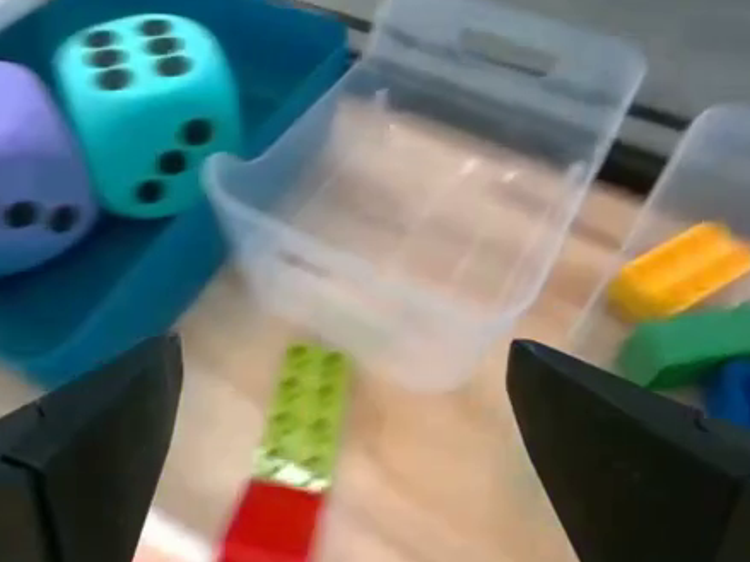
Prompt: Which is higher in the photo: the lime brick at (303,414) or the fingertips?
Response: the fingertips

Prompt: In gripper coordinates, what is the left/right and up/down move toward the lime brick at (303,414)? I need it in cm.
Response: 0.7 to the left / 9.4 down

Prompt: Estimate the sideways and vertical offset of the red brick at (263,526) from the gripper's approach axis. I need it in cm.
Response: 2.3 to the left / 11.8 down

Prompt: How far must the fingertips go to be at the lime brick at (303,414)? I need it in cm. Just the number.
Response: 14.6

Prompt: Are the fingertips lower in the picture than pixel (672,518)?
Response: no

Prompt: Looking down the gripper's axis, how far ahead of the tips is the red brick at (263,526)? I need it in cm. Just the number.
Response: 7.3

